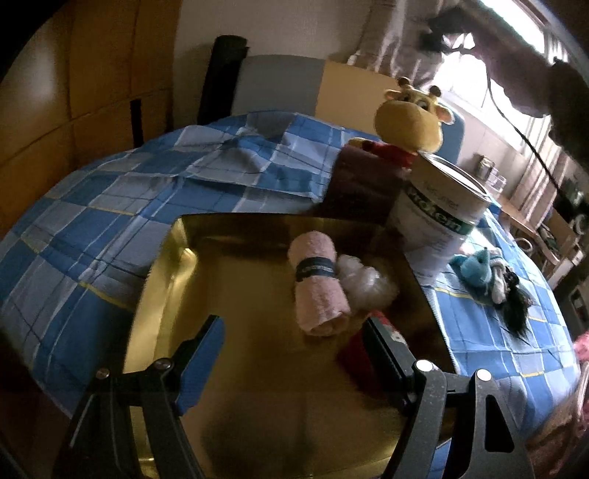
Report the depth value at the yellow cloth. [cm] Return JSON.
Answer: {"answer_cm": null}
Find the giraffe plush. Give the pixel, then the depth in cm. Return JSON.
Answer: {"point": [411, 122], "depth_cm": 23.9}
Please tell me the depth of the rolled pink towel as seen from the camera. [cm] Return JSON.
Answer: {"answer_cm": 21.1}
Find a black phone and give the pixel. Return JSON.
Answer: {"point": null}
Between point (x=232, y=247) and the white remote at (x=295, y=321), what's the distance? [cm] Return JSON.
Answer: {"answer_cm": null}
